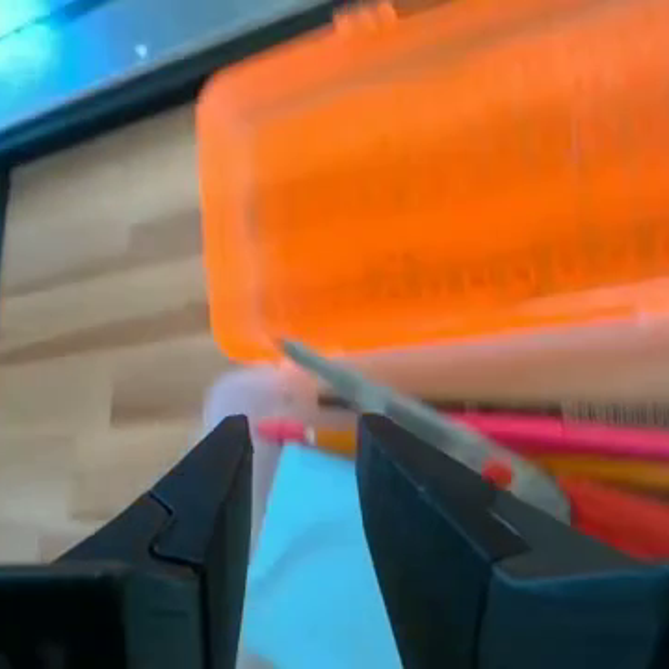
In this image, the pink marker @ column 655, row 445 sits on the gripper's right.
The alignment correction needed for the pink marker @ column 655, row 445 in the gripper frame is 4.8 in to the right and 1.9 in down.
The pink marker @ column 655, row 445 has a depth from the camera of 7.9 in.
